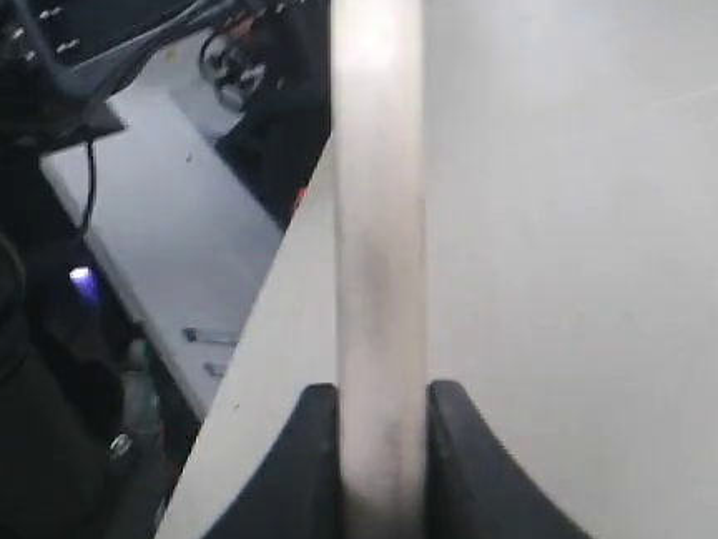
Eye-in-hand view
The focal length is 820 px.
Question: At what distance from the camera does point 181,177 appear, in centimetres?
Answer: It's about 130.6 centimetres away.

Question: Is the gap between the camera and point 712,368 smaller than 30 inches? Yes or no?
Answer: yes

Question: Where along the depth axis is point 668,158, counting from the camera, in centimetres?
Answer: About 57.2 centimetres.

